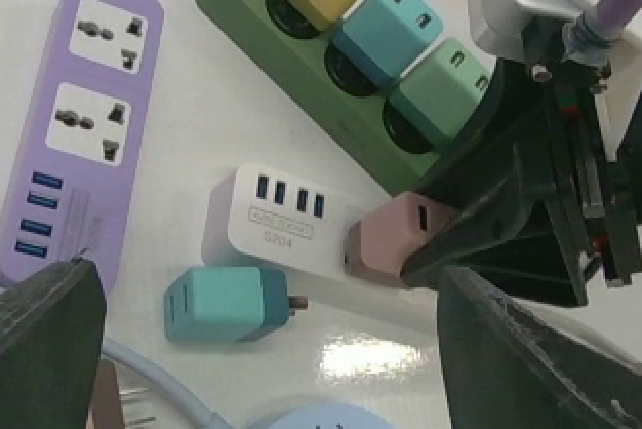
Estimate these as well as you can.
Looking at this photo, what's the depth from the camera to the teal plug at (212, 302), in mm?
339 millimetres.
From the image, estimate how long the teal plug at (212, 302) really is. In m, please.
0.06 metres.
